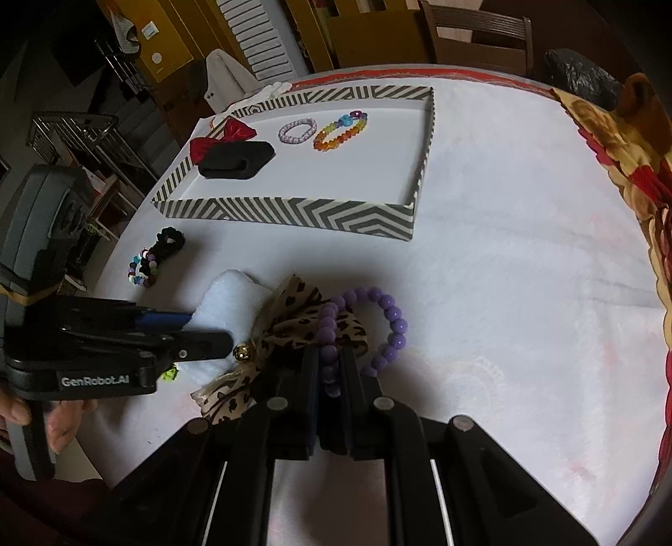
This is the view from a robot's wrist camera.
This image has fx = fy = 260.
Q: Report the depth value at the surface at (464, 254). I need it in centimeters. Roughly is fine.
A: 16
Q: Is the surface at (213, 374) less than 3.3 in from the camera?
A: No.
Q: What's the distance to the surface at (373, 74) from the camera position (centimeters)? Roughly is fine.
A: 37
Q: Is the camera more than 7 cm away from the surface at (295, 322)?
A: Yes.
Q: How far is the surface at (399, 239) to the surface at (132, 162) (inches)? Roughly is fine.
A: 101
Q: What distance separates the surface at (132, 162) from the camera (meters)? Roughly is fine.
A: 1.64
